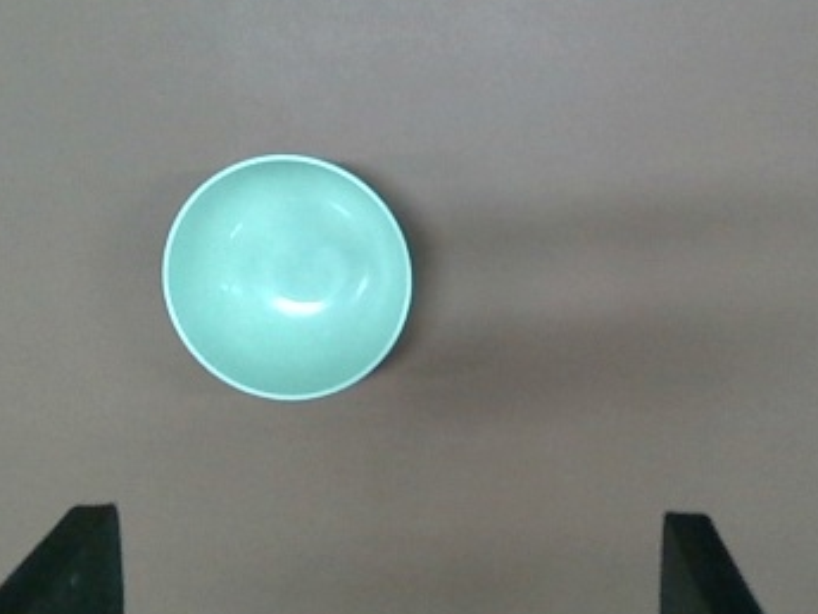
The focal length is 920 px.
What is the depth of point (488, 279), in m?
0.548
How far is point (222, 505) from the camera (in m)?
0.571
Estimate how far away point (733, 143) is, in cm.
53.2
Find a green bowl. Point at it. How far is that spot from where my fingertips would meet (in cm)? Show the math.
Where the fingertips would meet: pixel (399, 531), depth ~ 16.4 cm
Green bowl: pixel (288, 262), depth ~ 54.3 cm
Ahead = object depth - fingertip depth = 54.3 - 16.4 = 37.9 cm
Right of the fingertips ~ -9.0 cm
Down from the fingertips ~ -2.1 cm
Total distance = sqrt(ahead**2 + right**2 + down**2) = sqrt(37.9**2 + (-9.0)**2 + (-2.1)**2) = 39.0 cm
